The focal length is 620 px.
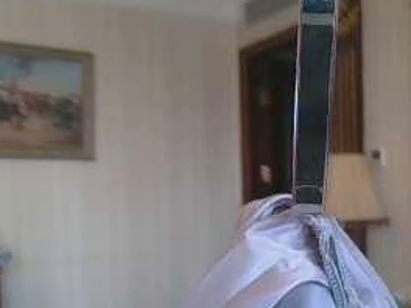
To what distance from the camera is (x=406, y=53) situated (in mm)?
2768

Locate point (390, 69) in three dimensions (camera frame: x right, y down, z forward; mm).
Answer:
(868, -396, 2866)

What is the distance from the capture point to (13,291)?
132.75 inches

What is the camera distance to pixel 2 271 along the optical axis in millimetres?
3354

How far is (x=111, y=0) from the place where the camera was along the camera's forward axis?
3.78 m

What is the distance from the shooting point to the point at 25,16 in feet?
11.62

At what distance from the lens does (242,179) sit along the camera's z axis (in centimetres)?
406.3

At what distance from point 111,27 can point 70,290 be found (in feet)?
5.07

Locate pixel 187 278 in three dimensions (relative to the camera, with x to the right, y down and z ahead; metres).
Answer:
(-0.108, 0.794, 3.848)

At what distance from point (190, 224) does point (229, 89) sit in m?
0.93

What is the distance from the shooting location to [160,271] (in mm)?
3767

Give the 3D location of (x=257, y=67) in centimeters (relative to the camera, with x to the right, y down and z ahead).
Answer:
(34.5, -54.7, 402.0)

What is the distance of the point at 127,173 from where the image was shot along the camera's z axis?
372.3 centimetres

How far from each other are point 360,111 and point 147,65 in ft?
4.64

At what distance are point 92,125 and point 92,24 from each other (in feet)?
1.92

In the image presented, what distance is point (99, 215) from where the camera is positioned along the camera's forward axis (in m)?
3.63
